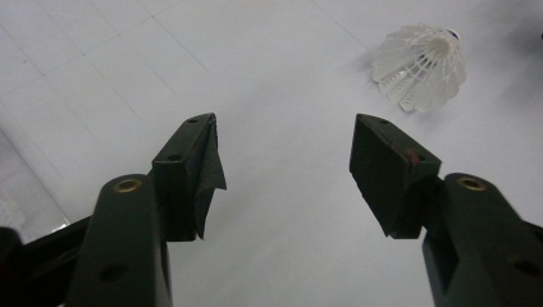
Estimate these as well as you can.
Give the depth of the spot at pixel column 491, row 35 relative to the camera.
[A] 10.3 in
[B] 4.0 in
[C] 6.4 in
A
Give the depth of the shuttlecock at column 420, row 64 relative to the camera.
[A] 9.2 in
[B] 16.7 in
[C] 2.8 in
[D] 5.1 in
A
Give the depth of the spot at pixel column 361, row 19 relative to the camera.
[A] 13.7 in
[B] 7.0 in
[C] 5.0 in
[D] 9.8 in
D
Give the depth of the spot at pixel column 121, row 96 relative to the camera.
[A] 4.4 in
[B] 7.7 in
B
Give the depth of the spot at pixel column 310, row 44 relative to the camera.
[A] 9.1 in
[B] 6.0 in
A
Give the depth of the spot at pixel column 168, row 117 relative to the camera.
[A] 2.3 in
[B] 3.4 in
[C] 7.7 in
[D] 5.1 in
C
